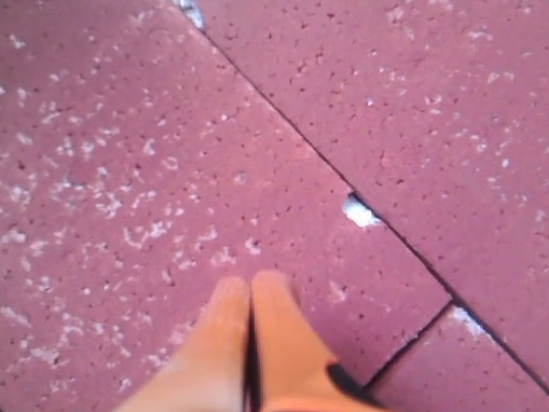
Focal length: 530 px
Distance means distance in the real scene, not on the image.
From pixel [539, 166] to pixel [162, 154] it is five inches.
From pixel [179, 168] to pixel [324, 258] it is two inches.
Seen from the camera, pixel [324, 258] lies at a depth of six inches.
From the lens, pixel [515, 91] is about seven inches away.
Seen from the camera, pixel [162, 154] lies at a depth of six inches.
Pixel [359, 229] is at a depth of six inches.
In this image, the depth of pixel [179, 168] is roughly six inches.
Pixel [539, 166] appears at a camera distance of seven inches.
